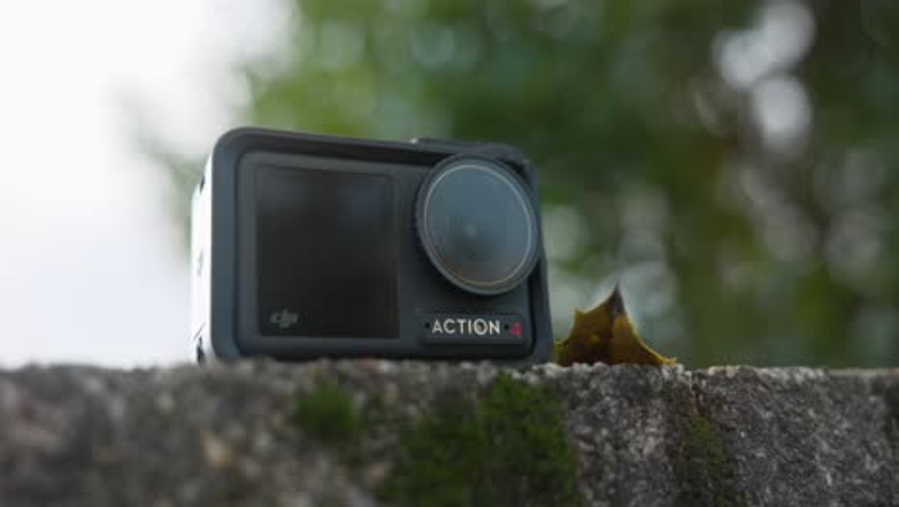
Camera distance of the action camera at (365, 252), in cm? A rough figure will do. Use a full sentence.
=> The depth at the action camera at (365, 252) is 30 centimeters.
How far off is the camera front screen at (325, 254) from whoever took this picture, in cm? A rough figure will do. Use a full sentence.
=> The range from the camera to the camera front screen at (325, 254) is 29 centimeters.
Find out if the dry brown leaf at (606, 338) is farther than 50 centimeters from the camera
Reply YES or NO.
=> NO
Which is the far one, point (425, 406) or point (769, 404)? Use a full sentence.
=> Of the two, point (425, 406) and point (769, 404), the farther is point (769, 404).
